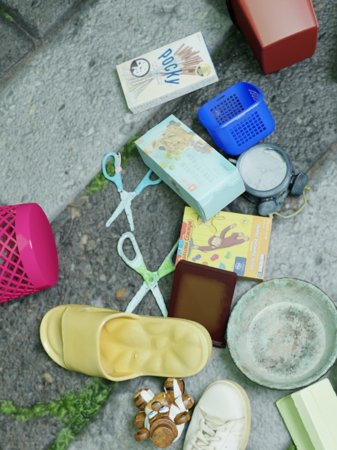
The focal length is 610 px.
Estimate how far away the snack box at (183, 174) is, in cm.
89.3
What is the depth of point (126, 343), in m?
0.820
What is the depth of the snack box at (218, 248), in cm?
88.8
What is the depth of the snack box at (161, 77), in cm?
97.9
